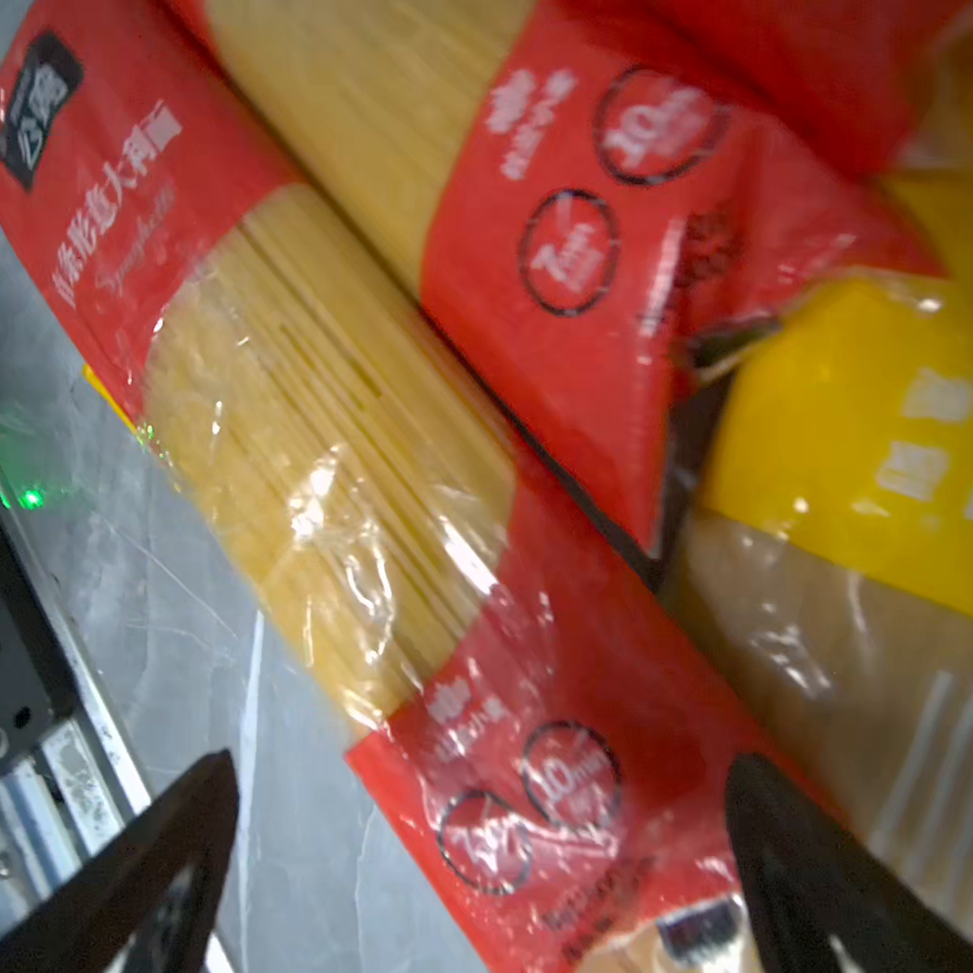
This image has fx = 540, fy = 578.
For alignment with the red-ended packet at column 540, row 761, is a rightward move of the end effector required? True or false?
True.
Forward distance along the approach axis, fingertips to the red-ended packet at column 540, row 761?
1.3 centimetres along the approach axis.
